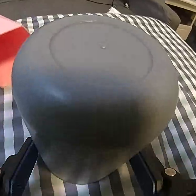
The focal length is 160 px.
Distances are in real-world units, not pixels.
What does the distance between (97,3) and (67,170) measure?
90.6cm

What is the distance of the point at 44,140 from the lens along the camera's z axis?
0.060 meters

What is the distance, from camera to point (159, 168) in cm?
8.1

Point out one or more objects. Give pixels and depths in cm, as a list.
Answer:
- grey cup (96,92): 4.6 cm

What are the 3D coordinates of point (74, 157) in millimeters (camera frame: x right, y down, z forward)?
(-9, 25, 63)

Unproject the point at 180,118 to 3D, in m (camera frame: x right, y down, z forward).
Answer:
(0.100, 0.025, 0.174)

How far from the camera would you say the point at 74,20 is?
0.207 feet

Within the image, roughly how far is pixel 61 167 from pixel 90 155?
3.3 cm

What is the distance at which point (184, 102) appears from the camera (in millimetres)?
187

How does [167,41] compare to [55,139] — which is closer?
[55,139]

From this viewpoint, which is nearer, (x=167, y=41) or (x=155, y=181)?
(x=155, y=181)

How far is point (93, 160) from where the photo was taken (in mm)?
65

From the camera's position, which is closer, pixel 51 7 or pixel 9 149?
pixel 9 149

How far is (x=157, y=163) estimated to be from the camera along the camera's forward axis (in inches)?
3.34

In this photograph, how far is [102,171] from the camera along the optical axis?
0.084 m

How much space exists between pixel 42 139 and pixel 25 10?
805mm

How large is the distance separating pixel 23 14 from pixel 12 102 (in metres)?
0.666

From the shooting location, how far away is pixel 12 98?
0.148m
